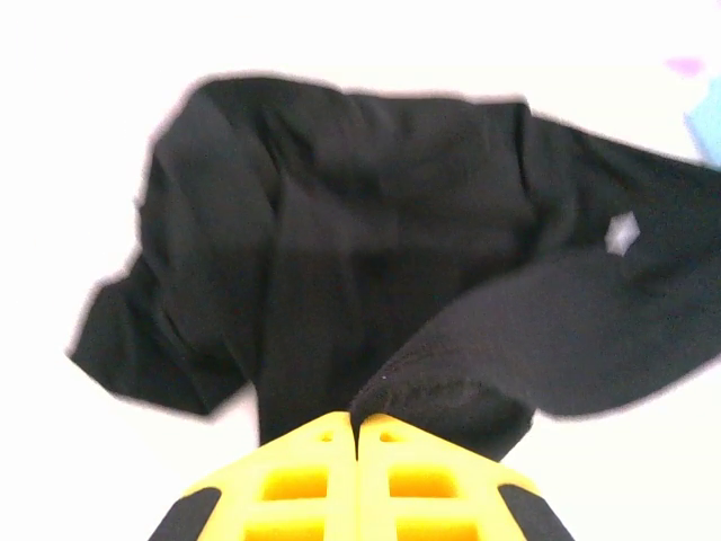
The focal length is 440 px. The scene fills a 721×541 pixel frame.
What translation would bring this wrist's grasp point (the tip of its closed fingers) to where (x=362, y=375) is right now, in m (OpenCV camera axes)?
(0.005, 0.038, 0.217)

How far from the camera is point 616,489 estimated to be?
0.308 meters

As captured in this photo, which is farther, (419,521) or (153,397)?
(153,397)

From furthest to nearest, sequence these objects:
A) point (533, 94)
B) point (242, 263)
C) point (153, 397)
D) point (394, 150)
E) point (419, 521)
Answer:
point (533, 94)
point (394, 150)
point (242, 263)
point (153, 397)
point (419, 521)

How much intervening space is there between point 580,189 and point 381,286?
0.213m

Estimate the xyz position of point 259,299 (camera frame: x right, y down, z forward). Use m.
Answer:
(-0.068, 0.019, 0.317)

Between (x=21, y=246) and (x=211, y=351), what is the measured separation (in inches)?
6.20

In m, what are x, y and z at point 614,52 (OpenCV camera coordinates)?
(0.350, -0.295, 0.588)

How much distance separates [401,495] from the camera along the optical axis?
7.2 centimetres

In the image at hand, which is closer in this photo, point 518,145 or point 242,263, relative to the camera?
point 242,263

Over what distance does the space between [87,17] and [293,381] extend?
1.383ft

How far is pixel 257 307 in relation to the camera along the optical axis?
315 millimetres

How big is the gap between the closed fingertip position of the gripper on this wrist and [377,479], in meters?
0.028

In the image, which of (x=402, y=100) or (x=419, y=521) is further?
(x=402, y=100)

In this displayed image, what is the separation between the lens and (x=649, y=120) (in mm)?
548

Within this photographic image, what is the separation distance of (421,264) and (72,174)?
0.285m

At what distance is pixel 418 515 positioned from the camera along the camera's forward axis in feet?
0.189

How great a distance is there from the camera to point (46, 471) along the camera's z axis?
0.249m

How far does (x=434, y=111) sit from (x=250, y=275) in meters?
0.227

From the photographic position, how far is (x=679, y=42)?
0.585 metres

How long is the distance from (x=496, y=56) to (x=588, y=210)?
0.266 metres

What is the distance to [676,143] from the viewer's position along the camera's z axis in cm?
53.3

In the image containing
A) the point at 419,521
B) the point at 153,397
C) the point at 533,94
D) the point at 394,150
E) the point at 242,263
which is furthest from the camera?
the point at 533,94

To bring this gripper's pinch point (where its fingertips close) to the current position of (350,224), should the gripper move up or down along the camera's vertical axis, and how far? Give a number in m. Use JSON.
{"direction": "up", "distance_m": 0.072}

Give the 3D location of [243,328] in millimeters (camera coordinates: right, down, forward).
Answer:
(-76, 39, 306)

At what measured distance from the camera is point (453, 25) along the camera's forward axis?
0.533m

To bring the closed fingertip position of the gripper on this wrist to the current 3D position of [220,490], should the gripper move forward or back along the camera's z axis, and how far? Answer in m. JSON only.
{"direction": "back", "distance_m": 0.030}
